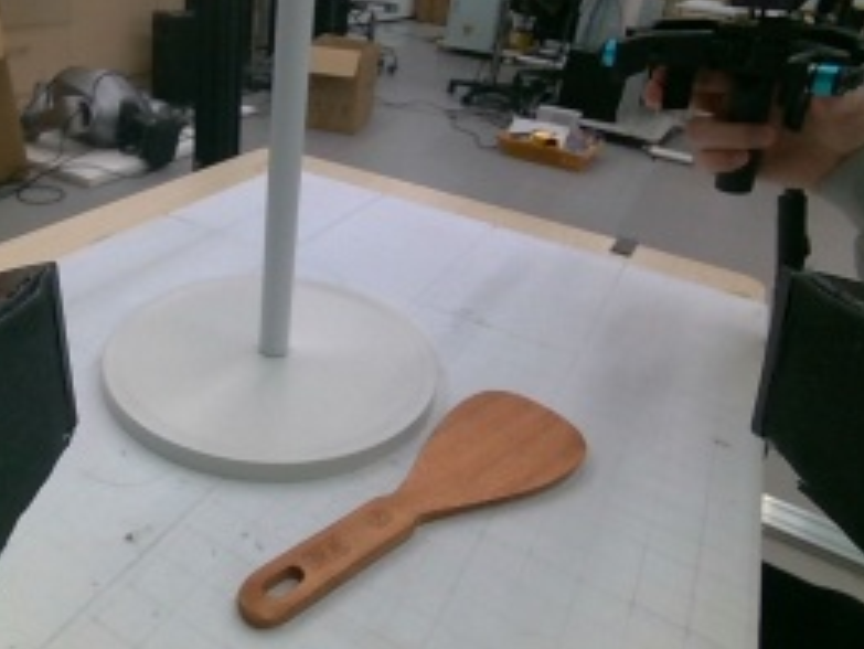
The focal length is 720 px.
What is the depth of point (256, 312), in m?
0.501
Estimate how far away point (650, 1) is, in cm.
360.4
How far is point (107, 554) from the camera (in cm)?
32.0
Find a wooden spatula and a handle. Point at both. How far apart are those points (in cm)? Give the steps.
Wooden spatula: pixel (504, 448), depth ≈ 40.3 cm
Handle: pixel (319, 564), depth ≈ 31.6 cm
Gap in the image plane ≈ 10.5 cm
Depth gap = 40.3 - 31.6 = 8.7 cm
Straight-line distance = √(gap in the image plane² + depth gap²) = √(10.5² + 8.7²) = 13.6 cm
